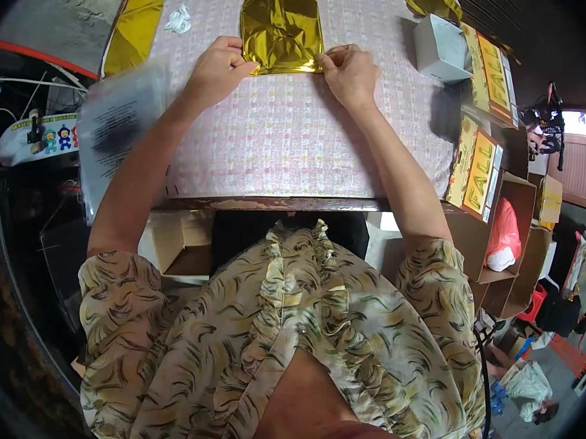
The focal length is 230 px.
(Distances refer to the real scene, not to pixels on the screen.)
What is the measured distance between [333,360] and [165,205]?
323 mm

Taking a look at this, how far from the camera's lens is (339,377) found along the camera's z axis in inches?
6.36

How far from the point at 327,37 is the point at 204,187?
0.349m

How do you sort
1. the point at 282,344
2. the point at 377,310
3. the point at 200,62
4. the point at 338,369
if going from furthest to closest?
the point at 200,62 > the point at 377,310 > the point at 282,344 > the point at 338,369

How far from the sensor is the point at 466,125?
336 mm

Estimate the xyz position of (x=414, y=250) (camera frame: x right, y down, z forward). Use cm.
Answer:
(18.2, 4.5, 30.0)

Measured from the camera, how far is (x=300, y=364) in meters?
0.181

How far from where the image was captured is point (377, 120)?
27.4cm

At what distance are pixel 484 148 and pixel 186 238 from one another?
1211 mm

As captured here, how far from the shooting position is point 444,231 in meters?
0.272

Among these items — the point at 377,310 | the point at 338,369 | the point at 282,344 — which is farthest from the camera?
the point at 377,310

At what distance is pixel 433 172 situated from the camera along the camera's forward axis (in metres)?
0.363

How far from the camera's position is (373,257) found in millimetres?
1187

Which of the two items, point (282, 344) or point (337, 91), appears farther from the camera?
point (337, 91)

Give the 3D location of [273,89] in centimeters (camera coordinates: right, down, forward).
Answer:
(-3.1, -21.2, 32.4)

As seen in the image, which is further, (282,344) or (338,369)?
(282,344)

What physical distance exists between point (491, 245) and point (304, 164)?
3.128 ft

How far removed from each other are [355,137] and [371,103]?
82 mm

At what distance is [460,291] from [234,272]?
287 mm

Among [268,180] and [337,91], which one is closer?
[337,91]

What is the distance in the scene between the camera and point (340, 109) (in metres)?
0.338

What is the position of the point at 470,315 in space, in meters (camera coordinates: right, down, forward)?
(0.237, 0.126, 0.209)

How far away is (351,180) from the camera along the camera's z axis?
1.174ft
